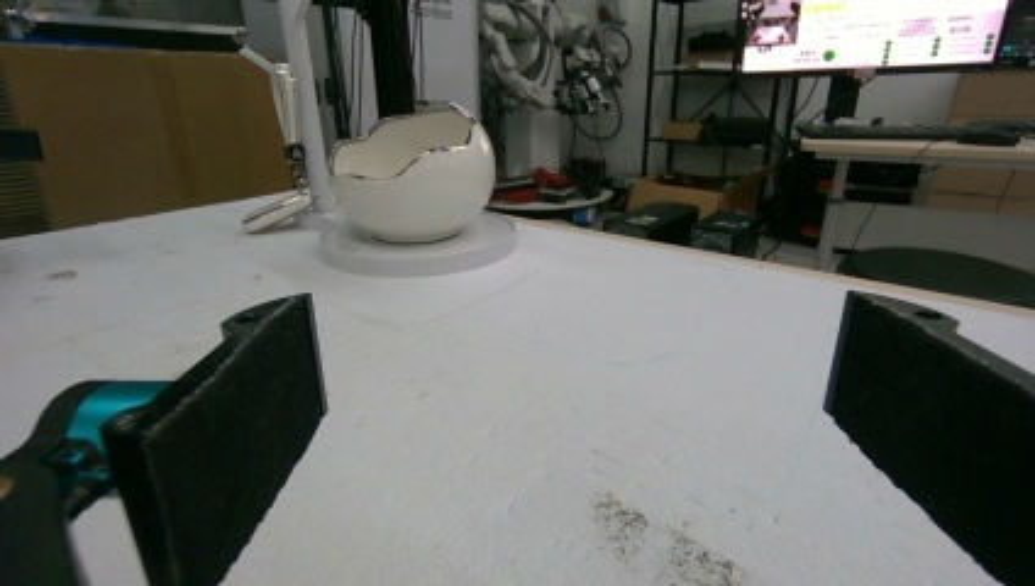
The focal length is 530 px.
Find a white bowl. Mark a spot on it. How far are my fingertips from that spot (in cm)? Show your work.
Where the fingertips would meet: at (558, 323), depth: about 11.2 cm
White bowl: at (416, 172), depth: about 38.0 cm
Ahead = object depth - fingertip depth = 38.0 - 11.2 = 26.8 cm
Right of the fingertips: about -8.1 cm
Down from the fingertips: about -9.3 cm
Total distance = sqrt(ahead^2 + right^2 + down^2) = sqrt(26.8^2 + (-8.1)^2 + (-9.3)^2) = 29.5 cm
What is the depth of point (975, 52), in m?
1.269
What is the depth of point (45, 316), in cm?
33.9
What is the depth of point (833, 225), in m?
1.498
